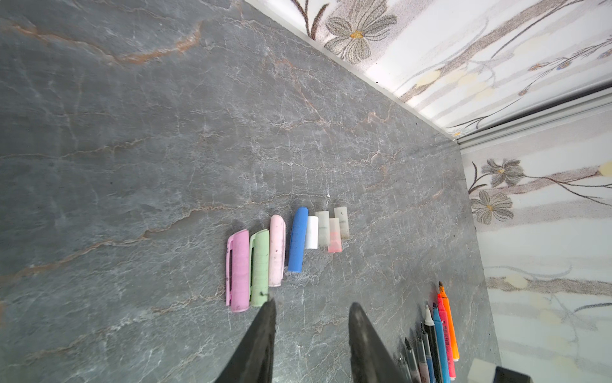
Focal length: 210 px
Which direction and how far sideways to align the fingertips with the orange highlighter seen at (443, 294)? A rough figure will do.
0.24 m to the right.
Measured only along the gripper's pointing direction, how far away from the fingertips is the orange highlighter? A rough figure will do.
0.20 m.
